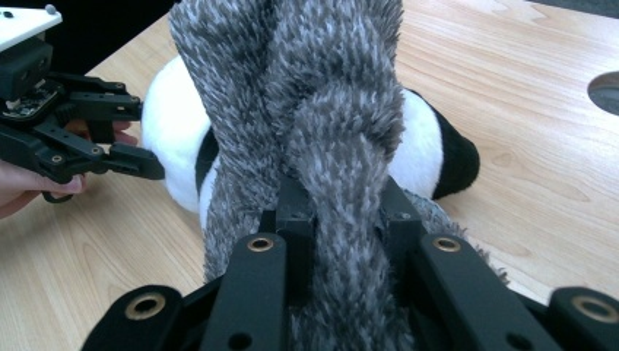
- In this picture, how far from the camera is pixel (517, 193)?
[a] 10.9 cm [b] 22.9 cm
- [b] 22.9 cm
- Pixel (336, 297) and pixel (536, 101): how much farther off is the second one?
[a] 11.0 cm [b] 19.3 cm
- [b] 19.3 cm
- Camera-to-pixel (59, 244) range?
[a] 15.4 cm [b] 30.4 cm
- [b] 30.4 cm
